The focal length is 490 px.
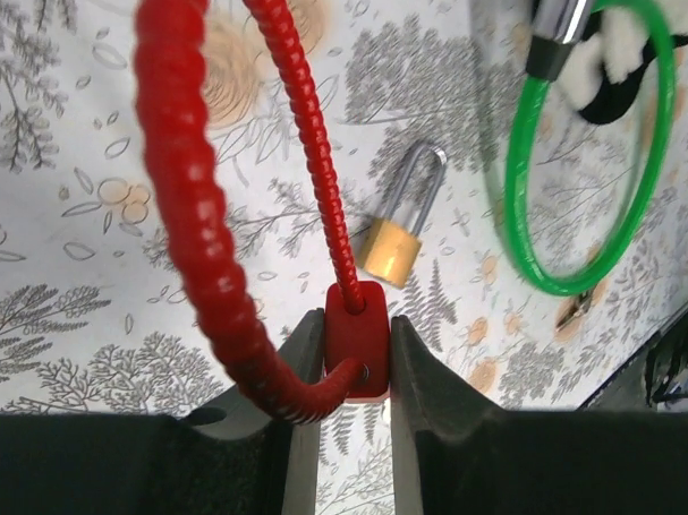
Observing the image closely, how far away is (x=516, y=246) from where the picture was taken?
0.29 meters

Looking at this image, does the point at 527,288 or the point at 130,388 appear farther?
the point at 527,288

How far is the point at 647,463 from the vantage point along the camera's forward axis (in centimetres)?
3.1

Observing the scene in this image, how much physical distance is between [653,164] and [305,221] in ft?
1.02

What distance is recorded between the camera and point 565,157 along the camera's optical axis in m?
0.32

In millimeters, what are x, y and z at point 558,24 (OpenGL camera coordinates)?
(95, 104, -210)

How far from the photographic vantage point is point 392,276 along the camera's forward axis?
0.764 ft

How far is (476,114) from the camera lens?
10.13 inches

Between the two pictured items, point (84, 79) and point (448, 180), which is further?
point (448, 180)

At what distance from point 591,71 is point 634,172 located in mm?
136

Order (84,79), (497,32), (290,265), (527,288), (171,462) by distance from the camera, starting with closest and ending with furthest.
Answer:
(171,462) < (84,79) < (290,265) < (497,32) < (527,288)

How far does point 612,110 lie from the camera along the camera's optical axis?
298 millimetres

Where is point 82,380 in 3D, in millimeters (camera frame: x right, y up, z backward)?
(-92, -43, -174)

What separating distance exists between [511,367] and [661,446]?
1.098 ft

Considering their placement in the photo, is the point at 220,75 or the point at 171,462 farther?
the point at 220,75

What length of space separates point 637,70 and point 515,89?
95 millimetres

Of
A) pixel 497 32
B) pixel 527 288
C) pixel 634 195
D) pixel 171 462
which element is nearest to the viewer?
pixel 171 462

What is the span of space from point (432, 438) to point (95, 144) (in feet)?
0.51

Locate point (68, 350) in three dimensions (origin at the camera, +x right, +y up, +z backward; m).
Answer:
(-0.094, -0.032, -0.169)

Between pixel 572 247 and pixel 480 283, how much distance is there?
4.18 inches

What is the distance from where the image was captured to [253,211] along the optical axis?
7.73 inches

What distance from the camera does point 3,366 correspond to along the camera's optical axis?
0.16 metres

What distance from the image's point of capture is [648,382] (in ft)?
1.68
